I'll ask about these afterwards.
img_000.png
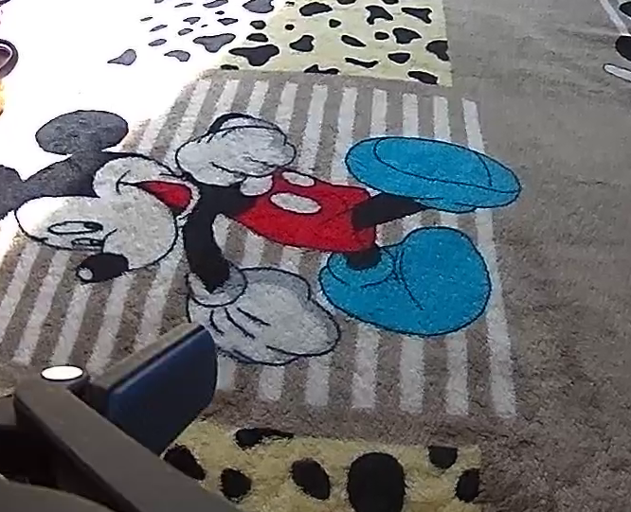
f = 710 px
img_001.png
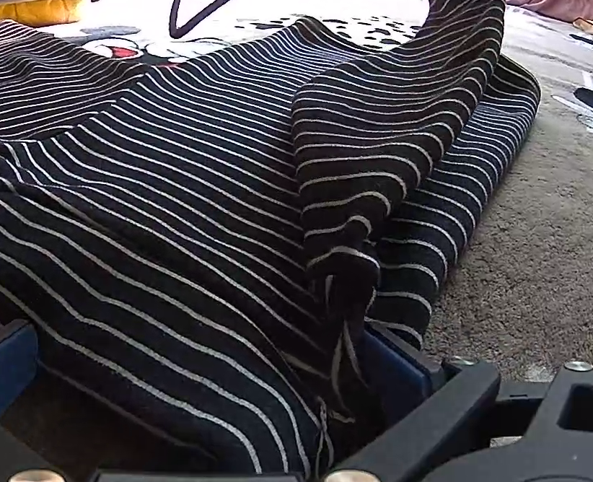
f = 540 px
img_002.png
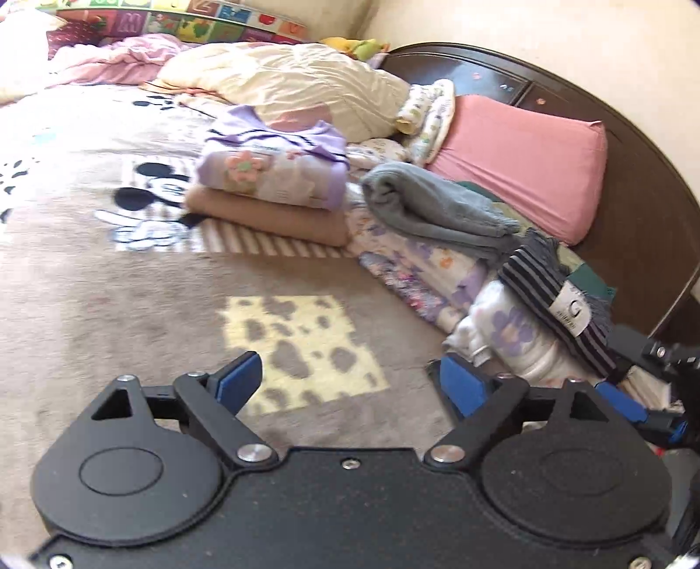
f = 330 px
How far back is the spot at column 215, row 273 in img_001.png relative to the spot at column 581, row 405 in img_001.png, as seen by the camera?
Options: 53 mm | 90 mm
90 mm
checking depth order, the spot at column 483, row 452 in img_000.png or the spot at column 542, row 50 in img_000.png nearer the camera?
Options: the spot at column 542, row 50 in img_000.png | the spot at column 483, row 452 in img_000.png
the spot at column 483, row 452 in img_000.png
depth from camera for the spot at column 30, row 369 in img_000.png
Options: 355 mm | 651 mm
355 mm
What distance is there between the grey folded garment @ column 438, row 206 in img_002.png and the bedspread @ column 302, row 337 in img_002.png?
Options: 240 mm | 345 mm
240 mm
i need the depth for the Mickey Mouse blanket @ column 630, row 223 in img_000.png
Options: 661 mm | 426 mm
426 mm
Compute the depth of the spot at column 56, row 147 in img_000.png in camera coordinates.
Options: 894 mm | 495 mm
495 mm
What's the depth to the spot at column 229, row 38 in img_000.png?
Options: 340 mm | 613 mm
613 mm
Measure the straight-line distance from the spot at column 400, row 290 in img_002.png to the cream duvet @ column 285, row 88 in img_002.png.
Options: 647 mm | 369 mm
647 mm
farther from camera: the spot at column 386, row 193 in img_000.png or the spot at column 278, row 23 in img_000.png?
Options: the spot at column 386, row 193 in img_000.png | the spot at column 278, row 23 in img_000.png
the spot at column 278, row 23 in img_000.png
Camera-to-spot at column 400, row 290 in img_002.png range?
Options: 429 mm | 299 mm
429 mm
